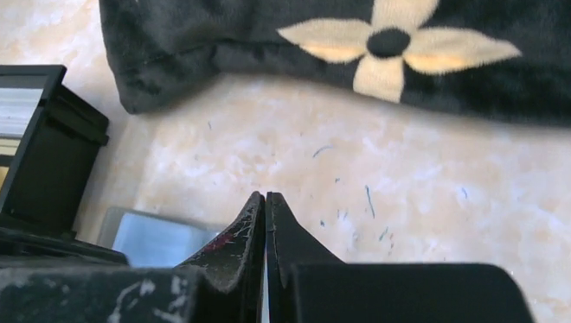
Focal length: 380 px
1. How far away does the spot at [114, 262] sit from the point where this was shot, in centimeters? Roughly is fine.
approximately 18 cm
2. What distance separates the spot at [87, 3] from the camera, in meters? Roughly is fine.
approximately 0.42 m
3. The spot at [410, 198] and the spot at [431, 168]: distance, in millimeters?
approximately 28 mm
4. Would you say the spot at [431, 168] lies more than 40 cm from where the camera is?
nope
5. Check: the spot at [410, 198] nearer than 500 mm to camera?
yep
